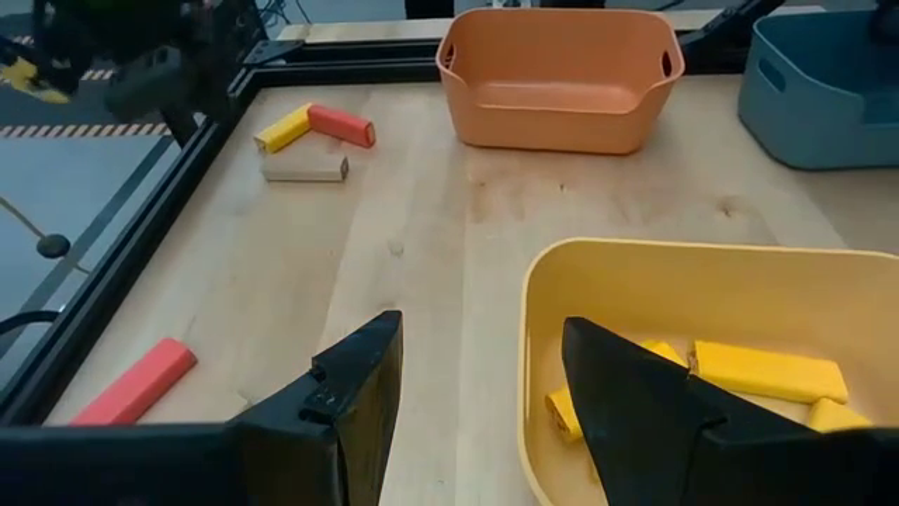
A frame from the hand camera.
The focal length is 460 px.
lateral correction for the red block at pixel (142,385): Left.
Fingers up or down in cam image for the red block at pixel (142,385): Down.
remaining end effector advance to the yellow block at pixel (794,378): 0.12 m.
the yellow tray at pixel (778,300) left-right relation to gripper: Right.
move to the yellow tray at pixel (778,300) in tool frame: 0.17 m to the right, 0.05 m down, 0.13 m forward.
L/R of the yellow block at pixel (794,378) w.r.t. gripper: Right.
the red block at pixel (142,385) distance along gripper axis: 0.14 m.
